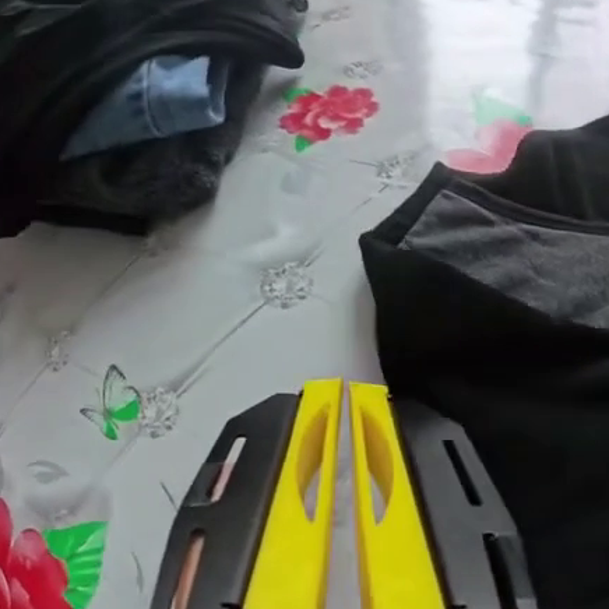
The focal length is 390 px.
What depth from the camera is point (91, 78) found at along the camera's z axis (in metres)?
0.222

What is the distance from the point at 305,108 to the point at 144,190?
0.154m

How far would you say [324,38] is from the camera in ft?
1.241

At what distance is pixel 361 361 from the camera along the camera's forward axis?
0.220 meters

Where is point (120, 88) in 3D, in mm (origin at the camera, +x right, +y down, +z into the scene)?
(-119, -142, 226)

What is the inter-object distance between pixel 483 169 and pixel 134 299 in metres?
0.267

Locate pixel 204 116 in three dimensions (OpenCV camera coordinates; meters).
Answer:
(-0.068, -0.127, 0.252)

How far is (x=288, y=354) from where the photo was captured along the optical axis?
0.232 metres

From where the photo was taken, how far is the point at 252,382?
23.0 cm

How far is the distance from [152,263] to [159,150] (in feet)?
0.269

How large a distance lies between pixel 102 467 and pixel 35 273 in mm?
207

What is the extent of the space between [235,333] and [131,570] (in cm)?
16.6

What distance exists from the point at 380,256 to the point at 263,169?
5.34 inches

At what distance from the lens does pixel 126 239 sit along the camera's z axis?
1.015 ft

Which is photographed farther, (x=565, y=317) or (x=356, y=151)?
(x=356, y=151)

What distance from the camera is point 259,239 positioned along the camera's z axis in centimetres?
27.4

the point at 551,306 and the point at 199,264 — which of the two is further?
the point at 199,264

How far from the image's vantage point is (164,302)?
0.272 metres

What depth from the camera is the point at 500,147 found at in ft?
0.872

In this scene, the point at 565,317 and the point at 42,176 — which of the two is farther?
the point at 42,176

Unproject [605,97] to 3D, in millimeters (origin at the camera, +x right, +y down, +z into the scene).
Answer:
(262, -207, 273)
